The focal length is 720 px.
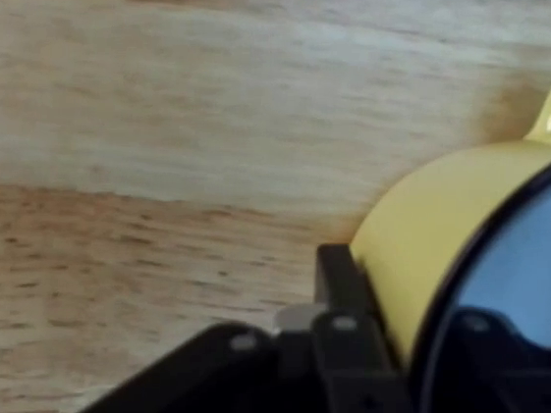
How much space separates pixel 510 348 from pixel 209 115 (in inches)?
3.95

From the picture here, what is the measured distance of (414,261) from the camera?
13.7cm

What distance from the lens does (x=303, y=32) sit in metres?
0.190

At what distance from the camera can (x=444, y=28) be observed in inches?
7.64

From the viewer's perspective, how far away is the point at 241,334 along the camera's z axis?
12.0cm

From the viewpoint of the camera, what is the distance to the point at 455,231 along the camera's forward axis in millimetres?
127

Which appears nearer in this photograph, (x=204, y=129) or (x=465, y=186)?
(x=465, y=186)

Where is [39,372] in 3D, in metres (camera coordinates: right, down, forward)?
(-0.063, 0.044, 0.190)

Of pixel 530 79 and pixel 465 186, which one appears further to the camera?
pixel 530 79

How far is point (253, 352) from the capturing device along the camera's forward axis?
0.116 m

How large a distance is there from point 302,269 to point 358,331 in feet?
0.233

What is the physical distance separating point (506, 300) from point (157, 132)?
10.4 centimetres

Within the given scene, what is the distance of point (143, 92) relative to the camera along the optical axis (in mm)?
187

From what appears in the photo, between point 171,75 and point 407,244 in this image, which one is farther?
point 171,75

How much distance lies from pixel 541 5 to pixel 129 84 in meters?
0.112

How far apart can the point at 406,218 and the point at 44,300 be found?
98 mm

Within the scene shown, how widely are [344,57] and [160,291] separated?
0.260ft

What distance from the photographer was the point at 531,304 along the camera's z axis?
0.199 metres

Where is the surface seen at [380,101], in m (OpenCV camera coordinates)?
(0.028, -0.028, 0.194)

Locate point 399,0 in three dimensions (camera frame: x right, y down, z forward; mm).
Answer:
(32, -54, 192)

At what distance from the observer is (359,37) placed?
192mm
